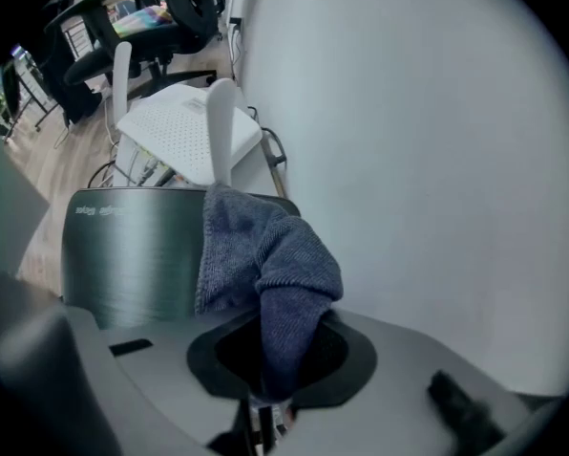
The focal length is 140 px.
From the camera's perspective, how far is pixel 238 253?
10.1 cm

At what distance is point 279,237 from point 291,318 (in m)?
0.049

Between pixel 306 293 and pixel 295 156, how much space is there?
0.657ft

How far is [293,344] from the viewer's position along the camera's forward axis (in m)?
0.068

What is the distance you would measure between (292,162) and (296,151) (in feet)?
0.074

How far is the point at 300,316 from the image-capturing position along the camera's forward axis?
0.235 feet

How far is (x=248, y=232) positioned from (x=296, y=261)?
4.2 centimetres

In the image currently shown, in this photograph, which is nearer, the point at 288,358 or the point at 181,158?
the point at 288,358

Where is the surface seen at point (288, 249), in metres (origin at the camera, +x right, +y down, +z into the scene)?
(0.003, 0.013, 0.087)

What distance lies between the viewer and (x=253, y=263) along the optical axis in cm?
10.0

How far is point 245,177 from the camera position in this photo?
0.178 m

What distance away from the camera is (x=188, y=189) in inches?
4.25

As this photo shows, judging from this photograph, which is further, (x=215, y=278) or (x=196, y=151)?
(x=196, y=151)

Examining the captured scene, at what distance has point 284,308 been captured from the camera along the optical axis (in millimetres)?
73

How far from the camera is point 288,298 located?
0.244ft

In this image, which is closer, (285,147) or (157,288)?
(157,288)

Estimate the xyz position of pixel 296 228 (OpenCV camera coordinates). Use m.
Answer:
(0.008, 0.001, 0.091)
